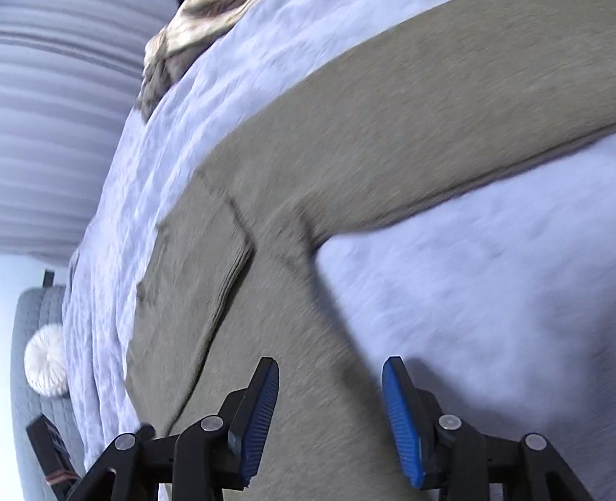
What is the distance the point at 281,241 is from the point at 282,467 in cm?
14.4

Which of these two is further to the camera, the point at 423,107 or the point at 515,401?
the point at 423,107

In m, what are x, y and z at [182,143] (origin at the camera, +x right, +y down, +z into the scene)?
(-0.174, -0.152, 0.375)

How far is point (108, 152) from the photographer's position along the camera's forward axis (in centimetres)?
139.0

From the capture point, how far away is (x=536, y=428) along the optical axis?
6.9 centimetres

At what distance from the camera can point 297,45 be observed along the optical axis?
0.746ft

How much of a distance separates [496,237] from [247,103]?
252 mm

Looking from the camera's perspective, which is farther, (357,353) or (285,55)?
(285,55)

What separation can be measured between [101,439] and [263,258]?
34.35 inches

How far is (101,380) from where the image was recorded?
0.639 metres

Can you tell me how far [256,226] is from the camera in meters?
0.230

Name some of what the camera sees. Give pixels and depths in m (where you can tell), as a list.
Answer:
- round white cushion (44, 360)
- curtain (17, 102)
- sweater (316, 470): 0.128 m

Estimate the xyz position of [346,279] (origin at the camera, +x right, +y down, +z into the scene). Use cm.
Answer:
(2.0, 1.5, 15.5)

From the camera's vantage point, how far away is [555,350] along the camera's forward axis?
0.073 metres

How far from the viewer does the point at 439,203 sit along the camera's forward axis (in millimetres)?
123

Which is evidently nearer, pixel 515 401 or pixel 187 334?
pixel 515 401

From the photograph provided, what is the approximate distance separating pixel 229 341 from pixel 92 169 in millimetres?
1780

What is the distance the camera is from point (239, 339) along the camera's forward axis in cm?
21.6
